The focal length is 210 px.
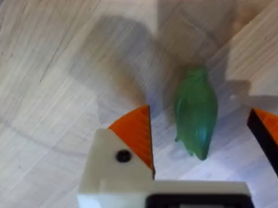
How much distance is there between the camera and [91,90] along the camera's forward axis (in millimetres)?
190

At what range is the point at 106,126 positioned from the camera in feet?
0.693

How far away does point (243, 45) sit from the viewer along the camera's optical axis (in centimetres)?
16.7

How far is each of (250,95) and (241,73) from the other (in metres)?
0.026

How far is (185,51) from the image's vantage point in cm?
17.0

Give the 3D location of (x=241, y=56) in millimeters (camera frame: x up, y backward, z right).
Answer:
(40, -172, 85)

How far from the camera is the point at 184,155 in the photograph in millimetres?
232

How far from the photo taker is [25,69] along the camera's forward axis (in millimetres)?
181

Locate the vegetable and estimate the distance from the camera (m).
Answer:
(195, 112), 0.177 m

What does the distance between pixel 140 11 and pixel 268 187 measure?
26.4cm

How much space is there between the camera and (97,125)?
21.1 centimetres

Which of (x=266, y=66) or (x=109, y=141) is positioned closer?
(x=109, y=141)

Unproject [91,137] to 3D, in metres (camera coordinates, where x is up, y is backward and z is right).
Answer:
(-0.035, -0.219, -0.048)

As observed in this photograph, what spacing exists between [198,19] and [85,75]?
0.335 feet

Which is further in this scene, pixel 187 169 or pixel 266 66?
pixel 187 169

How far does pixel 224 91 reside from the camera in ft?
0.621

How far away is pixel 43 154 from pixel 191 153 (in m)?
0.156

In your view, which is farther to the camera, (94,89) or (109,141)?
(94,89)
